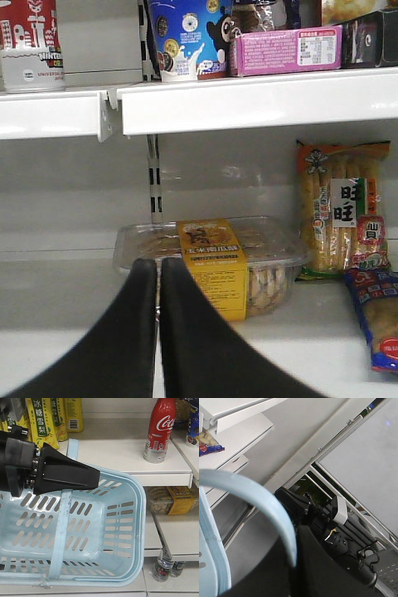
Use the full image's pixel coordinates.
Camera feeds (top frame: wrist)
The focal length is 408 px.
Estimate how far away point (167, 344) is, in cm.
9.1
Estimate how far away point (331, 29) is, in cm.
34.0
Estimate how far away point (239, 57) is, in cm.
35.1
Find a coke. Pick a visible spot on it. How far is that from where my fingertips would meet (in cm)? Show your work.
Where the fingertips would meet: at (159, 287), depth ≈ 12.0 cm
Coke: at (29, 42), depth ≈ 33.4 cm
Forward = object depth - fingertip depth = 33.4 - 12.0 = 21.4 cm
Right of the fingertips ≈ -10.5 cm
Down from the fingertips ≈ -14.7 cm
Straight-line distance = √(forward² + right² + down²) = √(21.4² + (-10.5)² + (-14.7)²) = 28.0 cm
